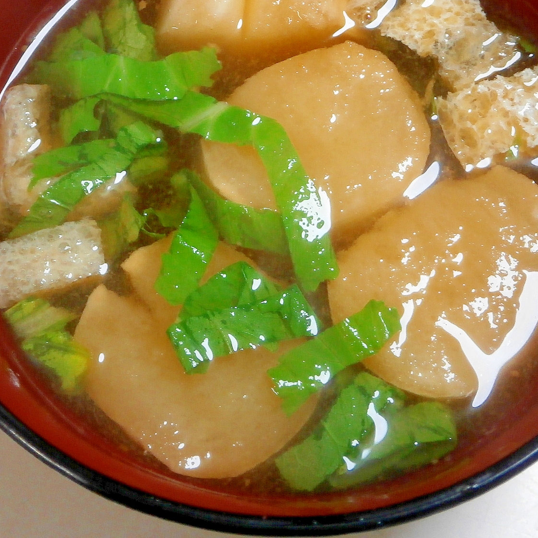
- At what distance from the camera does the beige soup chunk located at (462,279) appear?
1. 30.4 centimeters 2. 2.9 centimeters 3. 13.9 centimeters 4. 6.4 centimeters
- 3
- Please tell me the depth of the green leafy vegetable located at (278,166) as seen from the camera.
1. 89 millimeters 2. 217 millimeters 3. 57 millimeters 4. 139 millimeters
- 4
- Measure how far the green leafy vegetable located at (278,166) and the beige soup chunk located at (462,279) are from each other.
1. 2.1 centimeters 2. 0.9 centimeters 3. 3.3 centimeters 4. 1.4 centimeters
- 3
